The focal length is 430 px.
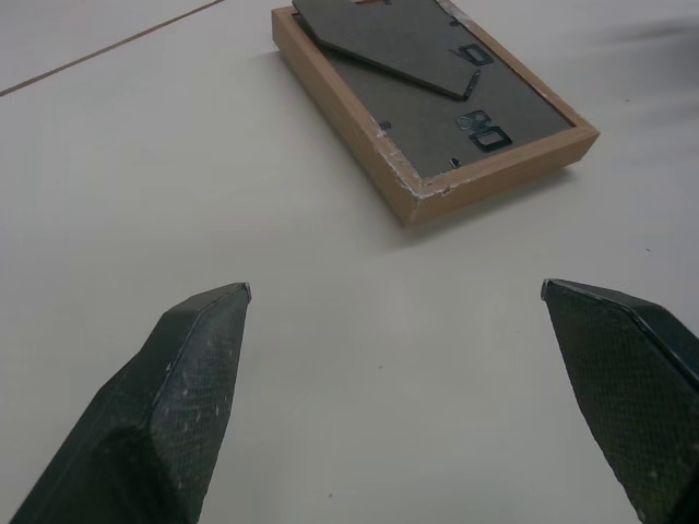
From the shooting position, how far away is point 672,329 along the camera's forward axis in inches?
2.69

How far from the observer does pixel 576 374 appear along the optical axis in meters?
0.089

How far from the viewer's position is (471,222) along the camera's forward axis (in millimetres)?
209

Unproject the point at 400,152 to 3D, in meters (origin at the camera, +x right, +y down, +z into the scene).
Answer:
(0.024, -0.052, 0.201)

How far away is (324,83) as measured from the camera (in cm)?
22.4

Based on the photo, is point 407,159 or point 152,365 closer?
point 152,365

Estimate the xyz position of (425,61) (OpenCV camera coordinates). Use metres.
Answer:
(0.043, -0.114, 0.242)

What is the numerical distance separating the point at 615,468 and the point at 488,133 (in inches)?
6.93

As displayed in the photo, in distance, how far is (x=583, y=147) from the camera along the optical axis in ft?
0.749

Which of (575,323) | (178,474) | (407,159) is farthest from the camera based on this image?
(407,159)

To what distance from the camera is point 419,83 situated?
0.234 meters

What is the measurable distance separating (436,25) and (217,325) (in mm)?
256

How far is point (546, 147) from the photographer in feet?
0.704

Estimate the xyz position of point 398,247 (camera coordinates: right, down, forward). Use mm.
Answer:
(22, -8, 196)

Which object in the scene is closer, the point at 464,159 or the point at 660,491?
the point at 660,491

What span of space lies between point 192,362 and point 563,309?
3.01 inches

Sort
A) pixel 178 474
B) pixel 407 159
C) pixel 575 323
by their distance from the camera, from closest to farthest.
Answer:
pixel 178 474
pixel 575 323
pixel 407 159

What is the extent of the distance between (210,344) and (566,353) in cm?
7.4

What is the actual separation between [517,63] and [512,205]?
9.8cm

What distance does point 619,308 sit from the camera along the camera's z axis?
0.074 metres

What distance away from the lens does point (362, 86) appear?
8.88 inches

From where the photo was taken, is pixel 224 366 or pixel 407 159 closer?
pixel 224 366

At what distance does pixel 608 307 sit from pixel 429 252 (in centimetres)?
12.0
